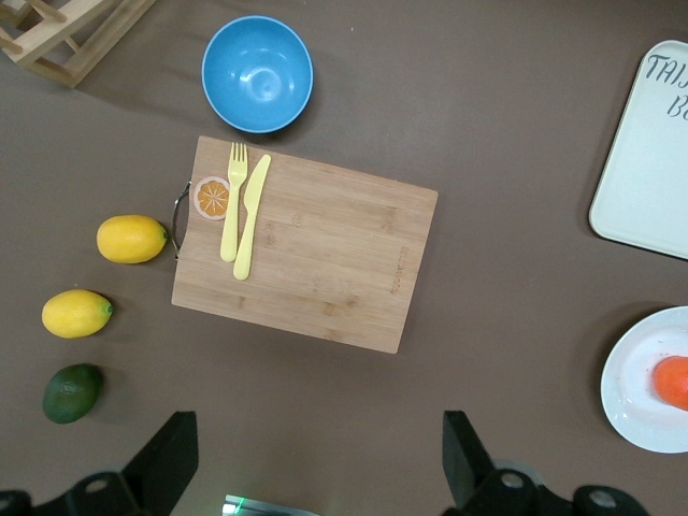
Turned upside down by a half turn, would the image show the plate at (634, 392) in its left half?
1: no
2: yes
2
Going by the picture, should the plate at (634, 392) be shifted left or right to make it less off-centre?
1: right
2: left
2
